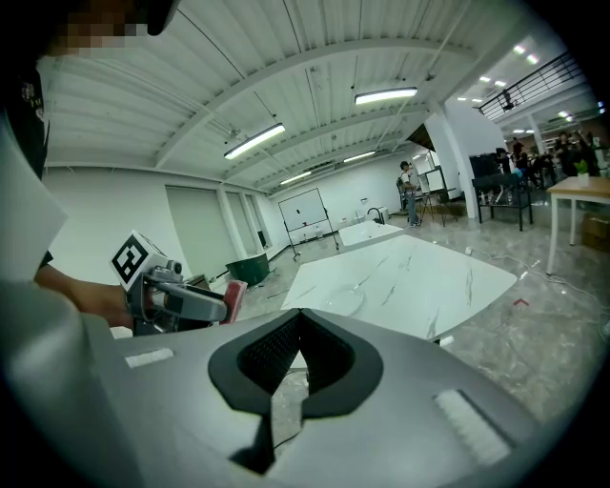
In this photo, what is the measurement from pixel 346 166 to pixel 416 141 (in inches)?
114.38

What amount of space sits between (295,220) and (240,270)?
2.029 m

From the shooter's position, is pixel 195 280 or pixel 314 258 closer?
pixel 195 280

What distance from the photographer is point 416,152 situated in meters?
4.240

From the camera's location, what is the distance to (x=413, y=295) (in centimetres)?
32.8

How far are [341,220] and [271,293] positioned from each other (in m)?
3.578

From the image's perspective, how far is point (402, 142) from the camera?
415.6 centimetres

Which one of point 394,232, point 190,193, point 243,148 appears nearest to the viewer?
point 394,232

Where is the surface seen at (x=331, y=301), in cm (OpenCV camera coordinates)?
(8.9, 20.4, 44.6)

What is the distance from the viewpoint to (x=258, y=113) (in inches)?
74.23

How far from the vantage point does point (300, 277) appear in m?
0.749

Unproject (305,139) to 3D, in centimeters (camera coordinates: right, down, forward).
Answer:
(3.4, -233.7, 298.1)

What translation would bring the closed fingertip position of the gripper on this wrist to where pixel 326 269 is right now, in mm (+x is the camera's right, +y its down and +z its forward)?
(126, 105, 645)

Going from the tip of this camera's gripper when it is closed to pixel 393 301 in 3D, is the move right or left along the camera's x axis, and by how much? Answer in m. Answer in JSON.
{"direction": "right", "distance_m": 0.254}

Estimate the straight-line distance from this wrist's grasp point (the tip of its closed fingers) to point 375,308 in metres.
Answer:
0.346

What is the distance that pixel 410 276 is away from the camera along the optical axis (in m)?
0.412

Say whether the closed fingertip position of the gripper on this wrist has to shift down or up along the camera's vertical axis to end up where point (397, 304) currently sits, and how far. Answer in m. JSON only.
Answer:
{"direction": "down", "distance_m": 0.121}

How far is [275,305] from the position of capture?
2.020m

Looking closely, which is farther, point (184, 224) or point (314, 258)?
point (314, 258)

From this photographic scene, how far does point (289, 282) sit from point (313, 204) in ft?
7.335

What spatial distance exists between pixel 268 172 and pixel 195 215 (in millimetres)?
2754

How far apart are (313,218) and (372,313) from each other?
12.318 feet

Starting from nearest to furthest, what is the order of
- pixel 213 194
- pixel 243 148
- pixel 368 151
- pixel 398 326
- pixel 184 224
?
pixel 398 326, pixel 243 148, pixel 184 224, pixel 213 194, pixel 368 151

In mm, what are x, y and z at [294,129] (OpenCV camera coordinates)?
(-195, -2383, 2666)

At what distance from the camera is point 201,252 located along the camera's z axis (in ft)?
8.958

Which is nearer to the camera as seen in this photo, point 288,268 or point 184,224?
point 184,224

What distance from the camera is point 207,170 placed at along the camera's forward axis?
2912mm
